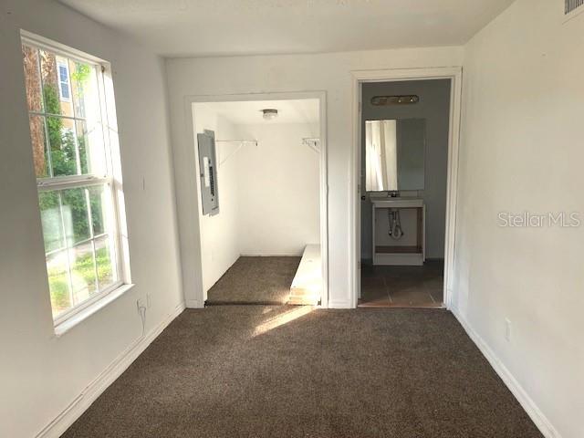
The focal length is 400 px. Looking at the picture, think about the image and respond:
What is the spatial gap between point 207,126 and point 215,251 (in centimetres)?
141

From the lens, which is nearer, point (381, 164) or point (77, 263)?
point (77, 263)

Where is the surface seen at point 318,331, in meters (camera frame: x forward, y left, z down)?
(3.22, -0.21, 0.91)

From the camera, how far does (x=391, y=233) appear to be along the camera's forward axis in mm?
5250

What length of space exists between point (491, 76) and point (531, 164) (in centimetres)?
89

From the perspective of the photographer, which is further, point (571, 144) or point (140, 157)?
point (140, 157)

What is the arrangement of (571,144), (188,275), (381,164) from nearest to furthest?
1. (571,144)
2. (188,275)
3. (381,164)

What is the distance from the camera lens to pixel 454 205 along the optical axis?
3471 mm

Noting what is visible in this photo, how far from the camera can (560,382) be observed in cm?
186

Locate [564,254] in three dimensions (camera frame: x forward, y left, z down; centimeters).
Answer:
(182, -125, 16)

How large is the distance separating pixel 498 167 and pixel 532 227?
57cm

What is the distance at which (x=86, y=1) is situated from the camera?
2.18 metres

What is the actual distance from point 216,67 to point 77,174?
5.39 ft

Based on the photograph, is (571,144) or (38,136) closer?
(571,144)

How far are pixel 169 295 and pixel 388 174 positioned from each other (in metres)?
3.13

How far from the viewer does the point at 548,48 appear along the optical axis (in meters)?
1.95

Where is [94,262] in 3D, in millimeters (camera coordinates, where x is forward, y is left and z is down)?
(2564, 1273, 279)

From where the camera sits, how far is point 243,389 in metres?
2.45

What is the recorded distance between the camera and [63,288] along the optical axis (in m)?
2.27

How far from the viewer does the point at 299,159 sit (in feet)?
18.1

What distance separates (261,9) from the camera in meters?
2.35

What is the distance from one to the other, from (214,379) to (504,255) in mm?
1988

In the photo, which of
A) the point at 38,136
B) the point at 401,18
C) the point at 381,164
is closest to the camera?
the point at 38,136
